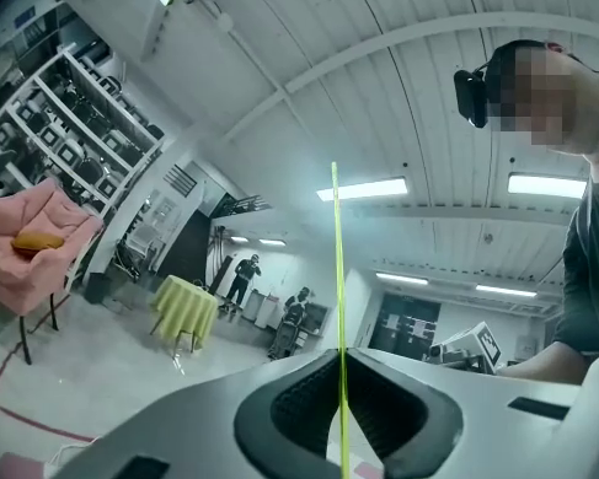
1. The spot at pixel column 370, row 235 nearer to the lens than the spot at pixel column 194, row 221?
Yes
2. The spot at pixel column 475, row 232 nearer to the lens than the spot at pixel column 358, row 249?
Yes
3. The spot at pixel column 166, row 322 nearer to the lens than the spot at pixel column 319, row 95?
Yes
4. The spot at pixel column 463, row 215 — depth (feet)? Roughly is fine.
Roughly 6 ft
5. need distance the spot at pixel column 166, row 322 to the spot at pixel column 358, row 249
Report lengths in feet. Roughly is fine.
Roughly 12 ft
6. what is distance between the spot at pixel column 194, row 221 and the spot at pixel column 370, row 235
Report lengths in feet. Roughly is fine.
Roughly 22 ft
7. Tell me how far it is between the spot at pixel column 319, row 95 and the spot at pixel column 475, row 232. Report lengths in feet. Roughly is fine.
Roughly 9 ft
